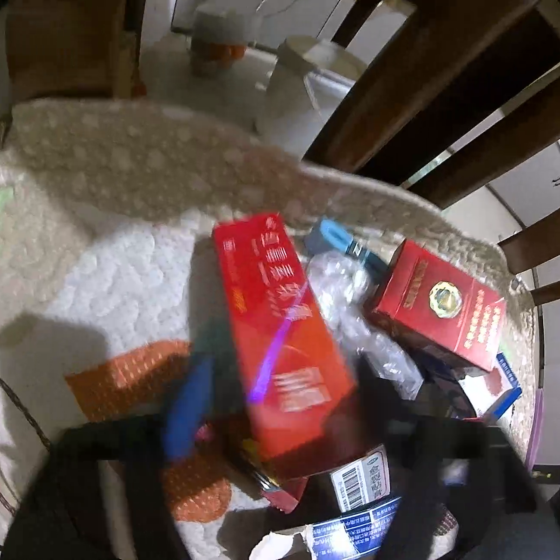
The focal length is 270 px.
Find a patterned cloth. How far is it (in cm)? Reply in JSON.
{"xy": [77, 257], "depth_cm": 13.0}
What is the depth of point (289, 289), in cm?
12.1
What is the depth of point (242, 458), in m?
0.108
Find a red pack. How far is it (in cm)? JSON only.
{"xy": [297, 384], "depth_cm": 9.5}
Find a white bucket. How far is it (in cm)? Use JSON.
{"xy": [314, 74], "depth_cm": 46.7}
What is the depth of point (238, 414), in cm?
11.9
